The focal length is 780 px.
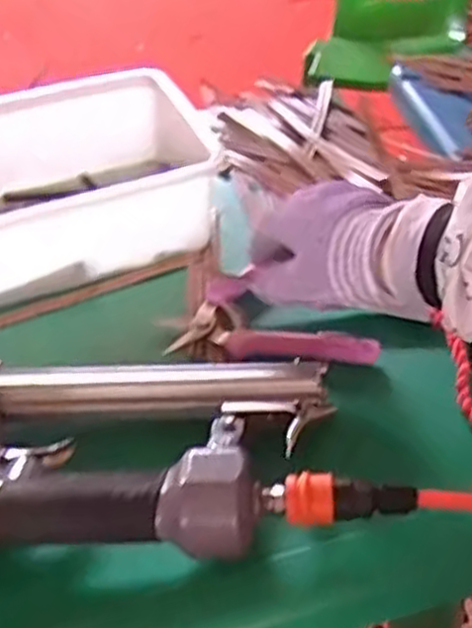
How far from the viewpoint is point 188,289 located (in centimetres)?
57.4

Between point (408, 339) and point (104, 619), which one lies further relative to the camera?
point (408, 339)

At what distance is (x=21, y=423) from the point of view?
1.526 ft

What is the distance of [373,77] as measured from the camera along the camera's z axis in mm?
1434

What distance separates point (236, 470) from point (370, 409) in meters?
0.135

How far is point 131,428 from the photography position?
0.465 metres

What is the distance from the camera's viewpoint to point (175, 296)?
1.883 feet

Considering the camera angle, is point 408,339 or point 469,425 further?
point 408,339

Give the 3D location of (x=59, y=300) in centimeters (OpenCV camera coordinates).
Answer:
(-12.9, -0.8, 60.3)

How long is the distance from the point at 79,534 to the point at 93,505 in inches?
0.67

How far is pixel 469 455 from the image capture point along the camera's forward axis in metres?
0.440

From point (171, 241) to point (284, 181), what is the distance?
5.30 inches

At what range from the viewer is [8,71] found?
93.78 inches

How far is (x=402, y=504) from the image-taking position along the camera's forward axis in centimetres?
38.5

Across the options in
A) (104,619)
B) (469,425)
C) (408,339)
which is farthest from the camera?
(408,339)

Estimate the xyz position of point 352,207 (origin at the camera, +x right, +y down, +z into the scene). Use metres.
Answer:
(0.066, -0.058, 0.437)

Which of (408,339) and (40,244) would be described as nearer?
(408,339)

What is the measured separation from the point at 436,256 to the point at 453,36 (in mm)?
1240

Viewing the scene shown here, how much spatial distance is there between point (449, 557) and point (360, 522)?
5.3 centimetres

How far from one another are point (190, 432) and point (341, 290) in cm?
12.4

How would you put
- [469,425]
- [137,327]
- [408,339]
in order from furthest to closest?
[137,327], [408,339], [469,425]

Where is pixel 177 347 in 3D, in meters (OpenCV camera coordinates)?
(-0.038, 0.024, 0.534)

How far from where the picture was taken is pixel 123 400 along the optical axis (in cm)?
47.0
